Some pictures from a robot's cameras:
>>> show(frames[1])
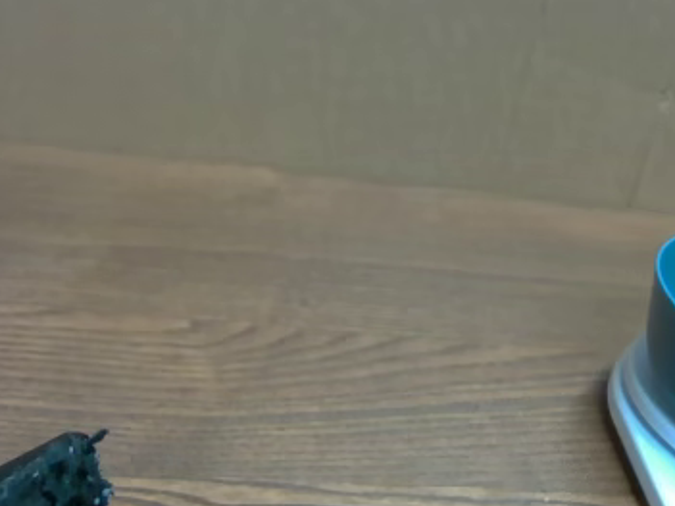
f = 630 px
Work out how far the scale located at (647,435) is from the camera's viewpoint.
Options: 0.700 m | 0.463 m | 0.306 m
0.306 m
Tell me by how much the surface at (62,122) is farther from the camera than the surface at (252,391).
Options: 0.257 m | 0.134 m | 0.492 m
0.257 m
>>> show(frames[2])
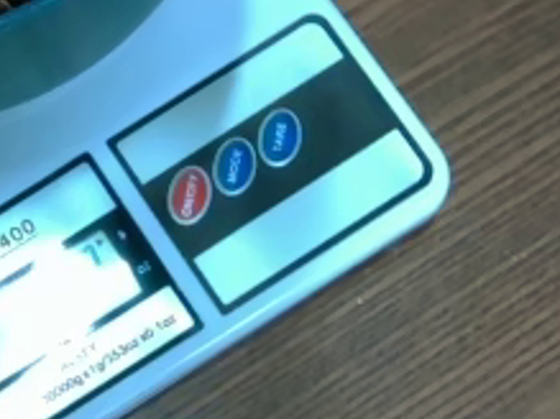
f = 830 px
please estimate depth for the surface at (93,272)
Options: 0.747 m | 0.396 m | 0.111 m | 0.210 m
0.210 m
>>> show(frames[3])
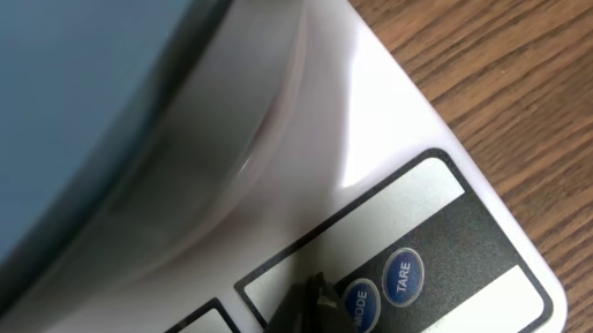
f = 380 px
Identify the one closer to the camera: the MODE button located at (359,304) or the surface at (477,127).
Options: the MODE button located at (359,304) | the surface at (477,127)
the MODE button located at (359,304)
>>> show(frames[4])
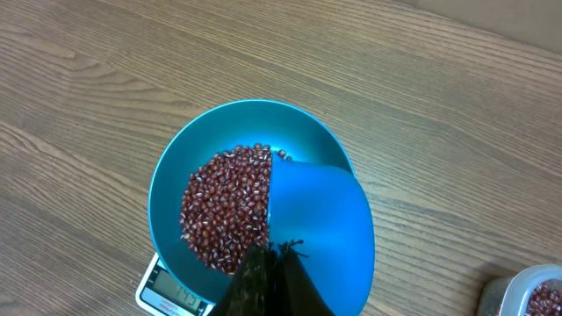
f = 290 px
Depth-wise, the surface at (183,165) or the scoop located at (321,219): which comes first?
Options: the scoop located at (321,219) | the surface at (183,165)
the scoop located at (321,219)
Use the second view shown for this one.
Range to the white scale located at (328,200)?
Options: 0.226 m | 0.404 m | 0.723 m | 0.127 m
0.226 m
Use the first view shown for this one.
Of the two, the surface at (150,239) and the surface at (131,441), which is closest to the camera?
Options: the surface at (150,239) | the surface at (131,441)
the surface at (131,441)
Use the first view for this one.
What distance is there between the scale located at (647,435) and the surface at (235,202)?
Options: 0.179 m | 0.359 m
0.359 m
